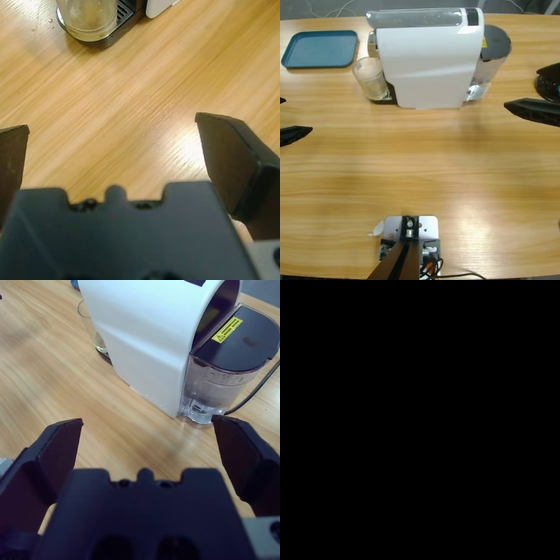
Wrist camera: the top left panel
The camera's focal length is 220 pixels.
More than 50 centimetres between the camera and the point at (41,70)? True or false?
False
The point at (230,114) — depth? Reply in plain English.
Roughly 28.6 centimetres from the viewpoint.
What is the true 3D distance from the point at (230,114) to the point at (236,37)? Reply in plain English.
Best guess: 11.2 centimetres.
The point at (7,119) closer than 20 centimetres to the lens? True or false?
False
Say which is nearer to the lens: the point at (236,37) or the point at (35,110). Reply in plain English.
Closer: the point at (35,110)
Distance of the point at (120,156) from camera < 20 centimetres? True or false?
False
